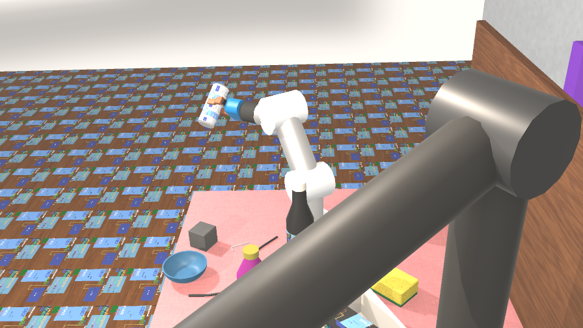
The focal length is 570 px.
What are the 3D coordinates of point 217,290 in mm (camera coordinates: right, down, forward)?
(-159, 273, 1226)

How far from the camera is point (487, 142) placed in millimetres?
556

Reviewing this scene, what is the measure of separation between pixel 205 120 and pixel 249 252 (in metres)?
0.758

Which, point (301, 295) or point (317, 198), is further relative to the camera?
point (317, 198)

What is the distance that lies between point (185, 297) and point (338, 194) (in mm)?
536

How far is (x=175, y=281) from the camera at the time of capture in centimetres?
122.4

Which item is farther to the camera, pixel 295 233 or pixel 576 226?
pixel 295 233

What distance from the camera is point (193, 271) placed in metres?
1.280

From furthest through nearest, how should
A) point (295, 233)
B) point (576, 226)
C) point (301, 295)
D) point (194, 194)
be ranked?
1. point (194, 194)
2. point (295, 233)
3. point (576, 226)
4. point (301, 295)

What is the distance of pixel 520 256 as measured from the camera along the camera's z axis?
1.108 meters

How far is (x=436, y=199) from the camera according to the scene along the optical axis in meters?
0.534

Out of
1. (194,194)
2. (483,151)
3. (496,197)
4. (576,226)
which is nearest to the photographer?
(483,151)

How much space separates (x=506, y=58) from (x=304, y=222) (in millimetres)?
537

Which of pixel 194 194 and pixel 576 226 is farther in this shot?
pixel 194 194

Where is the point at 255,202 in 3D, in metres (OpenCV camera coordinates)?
(-0.098, 0.103, 1.537)

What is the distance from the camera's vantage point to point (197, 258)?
1.296 meters

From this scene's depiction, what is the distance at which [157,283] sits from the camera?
264.8cm

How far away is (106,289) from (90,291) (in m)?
0.072

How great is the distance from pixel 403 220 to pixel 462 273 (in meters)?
0.184

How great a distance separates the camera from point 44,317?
2.472m

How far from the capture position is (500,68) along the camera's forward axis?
1.204 m

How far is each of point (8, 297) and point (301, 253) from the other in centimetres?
251.3

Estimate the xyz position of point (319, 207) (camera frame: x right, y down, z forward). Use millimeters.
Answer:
(68, 104, 1362)
